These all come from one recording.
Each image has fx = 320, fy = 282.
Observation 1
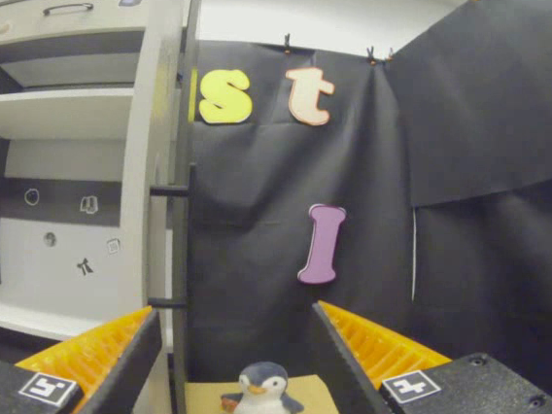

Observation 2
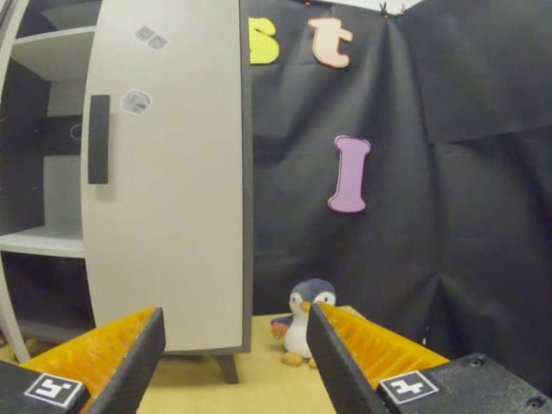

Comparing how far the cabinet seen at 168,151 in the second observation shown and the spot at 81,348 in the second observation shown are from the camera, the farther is the cabinet seen at 168,151 in the second observation shown.
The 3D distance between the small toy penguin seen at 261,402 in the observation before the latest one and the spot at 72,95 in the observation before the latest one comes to 76.3 centimeters.
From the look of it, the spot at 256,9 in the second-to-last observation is 112.5 centimeters from the camera.
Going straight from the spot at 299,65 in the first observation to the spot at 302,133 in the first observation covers 33.4 centimeters.
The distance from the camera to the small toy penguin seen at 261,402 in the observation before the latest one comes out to 54.3 centimeters.
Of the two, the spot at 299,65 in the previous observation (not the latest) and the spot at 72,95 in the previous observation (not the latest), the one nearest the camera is the spot at 72,95 in the previous observation (not the latest).
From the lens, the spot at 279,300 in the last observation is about 110.0 centimeters away.
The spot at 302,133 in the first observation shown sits 104.1 centimeters from the camera.
